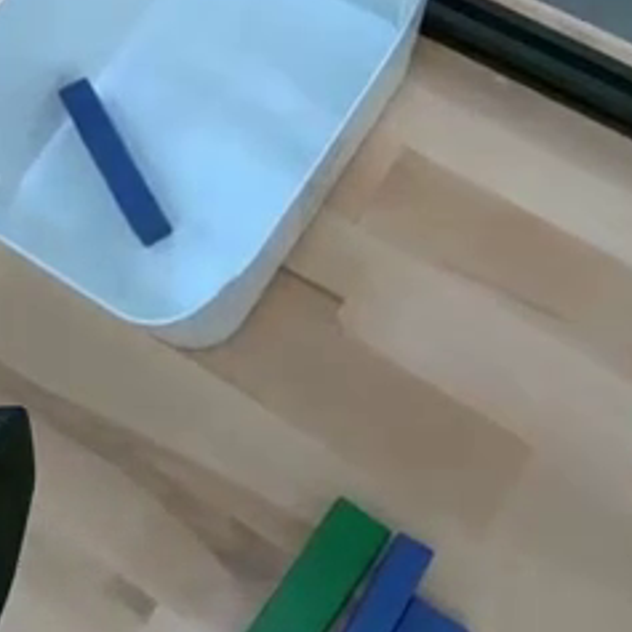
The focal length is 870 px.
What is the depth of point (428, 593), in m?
0.336
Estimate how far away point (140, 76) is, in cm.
40.5
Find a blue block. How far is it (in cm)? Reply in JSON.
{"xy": [398, 574], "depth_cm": 31.7}
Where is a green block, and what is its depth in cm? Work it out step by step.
Position in the image: (302, 606)
Endpoints: (284, 579), (337, 615)
Size in pixels = √((337 − 284)² + (615 − 579)²) = 64 px
Real size ≈ 2.4 cm
Distance = focal length × real size / size in pixels = 870 × 2.4 / 64 = 32.6 cm
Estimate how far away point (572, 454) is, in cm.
34.5
